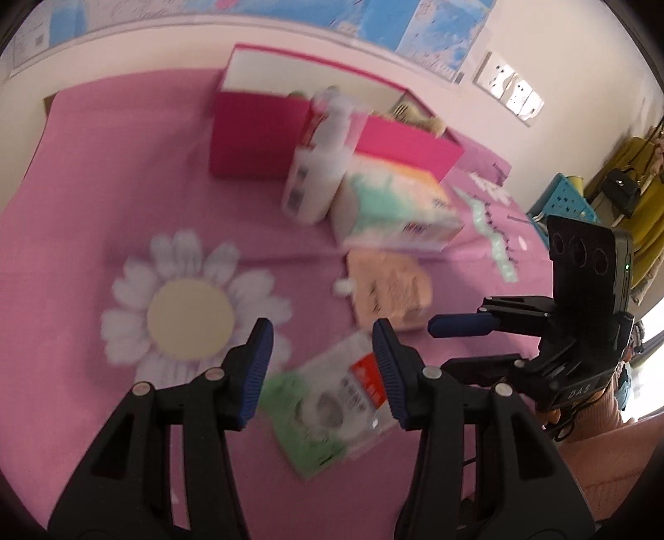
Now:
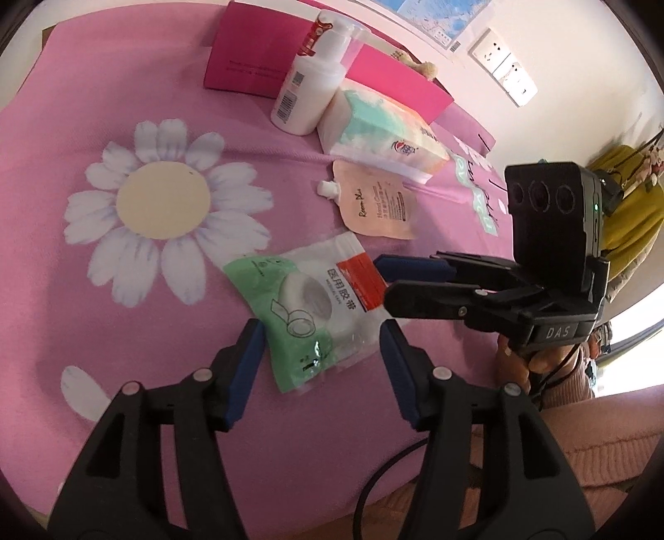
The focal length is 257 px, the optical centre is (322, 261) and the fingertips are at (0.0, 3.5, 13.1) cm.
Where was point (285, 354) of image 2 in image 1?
[307, 453]
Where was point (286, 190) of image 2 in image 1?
[303, 295]
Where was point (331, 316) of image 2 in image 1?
[342, 424]
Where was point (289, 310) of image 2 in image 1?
[306, 424]
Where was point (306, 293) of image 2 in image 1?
[320, 408]
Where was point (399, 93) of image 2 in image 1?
[407, 156]
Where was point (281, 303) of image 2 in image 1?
[300, 419]
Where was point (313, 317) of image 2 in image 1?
[326, 428]
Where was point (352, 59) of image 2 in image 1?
[357, 135]
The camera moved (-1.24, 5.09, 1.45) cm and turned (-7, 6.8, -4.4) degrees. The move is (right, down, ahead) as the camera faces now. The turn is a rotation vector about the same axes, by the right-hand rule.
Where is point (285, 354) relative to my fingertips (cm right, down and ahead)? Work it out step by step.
In image 1: (307, 453)
Lens distortion: too large to triangulate
Estimated depth ≈ 11.6 cm
Right of the camera ≈ -1.8 cm
Down from the camera ≈ 4.4 cm
From the fingertips = (right, down, depth) - fingertips = (-1.8, 4.4, 11.6) - (0.0, 3.5, 13.1) = (-1.8, 0.9, -1.5) cm
Is that point where the fingertips would close? yes
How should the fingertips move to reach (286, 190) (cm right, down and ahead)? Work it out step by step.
In image 1: (303, 295)
Lens distortion: small
Corrected for the turn = (303, 295) rotated by (7, -6.8, 4.4) degrees = (271, 261)
Disparity in y = 261 - 190 = 71 px
Pixels from centre = 261 - 261 = 0 px
Depth = (focal length · move down - pixels from centre · move ahead) / disparity = (257 · 5.09 - 0 · 1.45) / 71 = (1308.13 - 0) / 71 = 1308.13 / 71 = 18.4 cm
Right of the camera ≈ -2.6 cm
Down from the camera ≈ -5.3 cm
From the fingertips = (right, down, depth) - fingertips = (-2.6, -5.3, 18.4) - (0.0, 3.5, 13.1) = (-2.6, -8.8, 5.3) cm
Is that point where the fingertips would close? no
